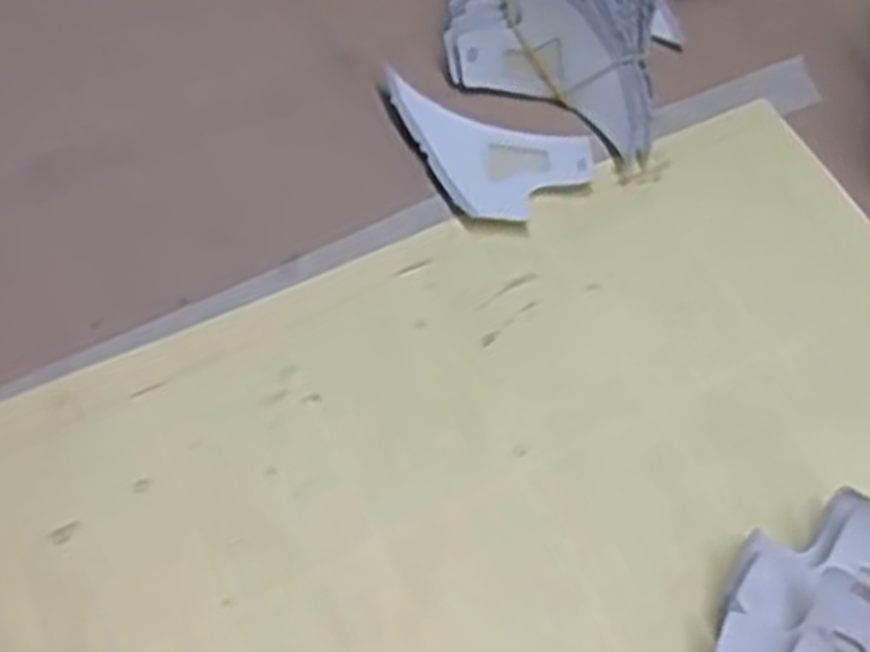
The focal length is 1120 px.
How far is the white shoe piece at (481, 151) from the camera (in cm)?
41.3
